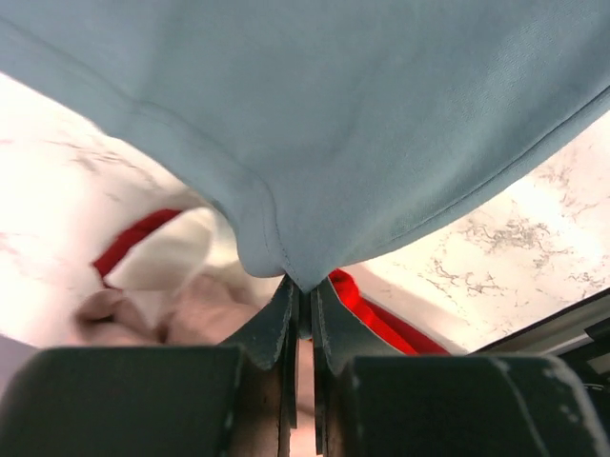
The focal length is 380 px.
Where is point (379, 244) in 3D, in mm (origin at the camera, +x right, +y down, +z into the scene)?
(34, 7, 184)

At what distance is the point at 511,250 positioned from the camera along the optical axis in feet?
0.674

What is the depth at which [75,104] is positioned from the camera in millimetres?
165

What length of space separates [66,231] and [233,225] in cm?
11.7

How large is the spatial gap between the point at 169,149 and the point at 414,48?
4.50 inches

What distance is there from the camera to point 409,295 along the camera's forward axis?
0.773 feet

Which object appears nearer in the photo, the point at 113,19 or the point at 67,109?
the point at 113,19

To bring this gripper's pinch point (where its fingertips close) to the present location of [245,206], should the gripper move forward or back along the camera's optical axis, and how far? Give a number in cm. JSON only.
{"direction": "forward", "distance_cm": 2.8}

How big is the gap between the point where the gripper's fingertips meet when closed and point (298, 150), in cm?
5.8

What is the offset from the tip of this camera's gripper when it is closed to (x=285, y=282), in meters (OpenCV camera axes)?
(-0.007, -0.001, -0.024)

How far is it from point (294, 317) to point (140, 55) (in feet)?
0.411

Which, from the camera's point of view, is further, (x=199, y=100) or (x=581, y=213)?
(x=581, y=213)

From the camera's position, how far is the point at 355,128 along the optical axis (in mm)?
159

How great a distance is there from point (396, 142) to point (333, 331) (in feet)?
0.322

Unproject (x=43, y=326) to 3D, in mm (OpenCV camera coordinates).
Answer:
(-210, 76, 290)

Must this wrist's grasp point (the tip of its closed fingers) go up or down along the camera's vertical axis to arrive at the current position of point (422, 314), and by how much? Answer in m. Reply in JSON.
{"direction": "down", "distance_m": 0.038}

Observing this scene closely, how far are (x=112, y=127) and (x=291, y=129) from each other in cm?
8.2

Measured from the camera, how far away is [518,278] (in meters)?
0.219

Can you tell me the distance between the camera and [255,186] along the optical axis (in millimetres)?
177

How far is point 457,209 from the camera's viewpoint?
0.577 feet

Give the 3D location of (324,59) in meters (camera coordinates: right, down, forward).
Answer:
(0.006, -0.067, 0.145)

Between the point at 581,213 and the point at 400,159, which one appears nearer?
the point at 400,159

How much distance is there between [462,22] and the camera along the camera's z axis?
0.133 m

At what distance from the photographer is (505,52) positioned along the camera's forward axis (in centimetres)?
13.7
